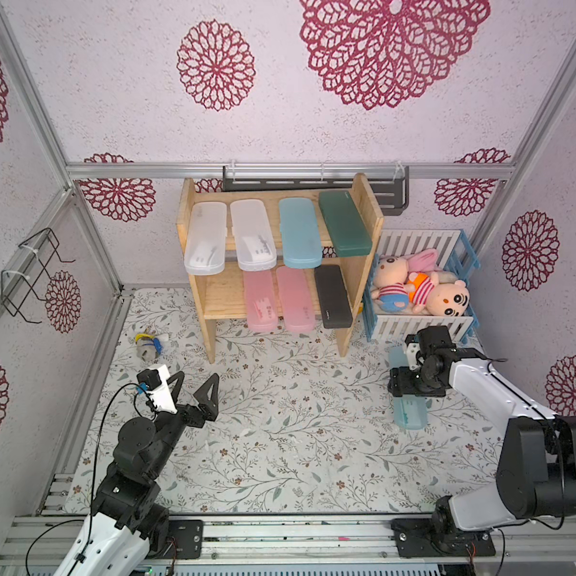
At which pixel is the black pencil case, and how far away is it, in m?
(334, 302), 0.896 m
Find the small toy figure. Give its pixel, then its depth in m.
(148, 348), 1.016 m
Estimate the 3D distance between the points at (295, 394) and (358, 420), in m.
0.18
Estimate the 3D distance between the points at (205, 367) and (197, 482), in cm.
31.3
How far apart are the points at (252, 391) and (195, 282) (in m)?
0.36
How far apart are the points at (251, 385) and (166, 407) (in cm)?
37.9
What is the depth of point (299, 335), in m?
1.11
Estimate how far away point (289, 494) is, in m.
0.82
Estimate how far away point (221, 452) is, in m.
0.88
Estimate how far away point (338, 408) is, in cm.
95.3
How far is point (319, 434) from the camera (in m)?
0.91
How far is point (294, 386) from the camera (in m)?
0.99
